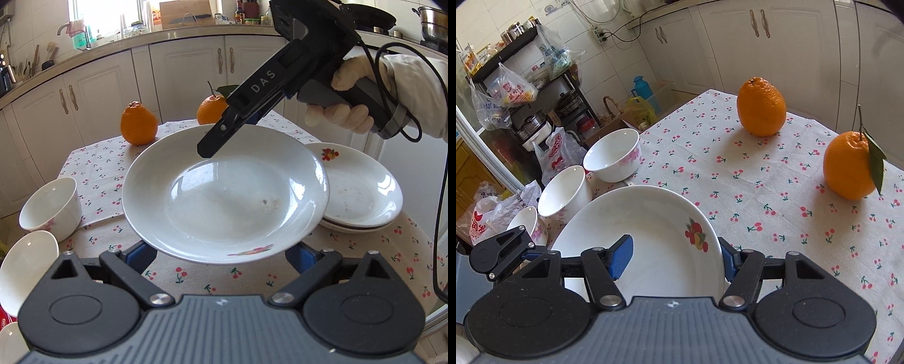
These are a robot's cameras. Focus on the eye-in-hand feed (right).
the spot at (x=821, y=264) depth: 16.7 cm
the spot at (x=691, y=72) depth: 133.0 cm
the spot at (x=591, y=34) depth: 123.4 cm
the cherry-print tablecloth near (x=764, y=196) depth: 24.4 cm
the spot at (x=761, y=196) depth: 24.5 cm
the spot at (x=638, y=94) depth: 157.4 cm
